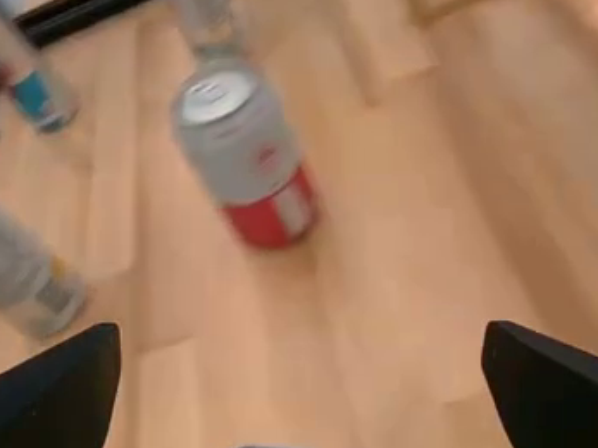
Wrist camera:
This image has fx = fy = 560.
camera-to-pixel column 162, row 443 distance:
33 centimetres
range to pixel column 560, row 76:
43 centimetres
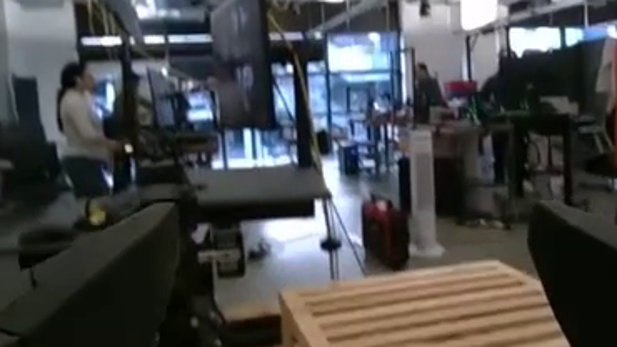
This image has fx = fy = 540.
camera-to-pixel column 452, row 322 distance:
48 centimetres
range to pixel column 404, row 279:
58 centimetres
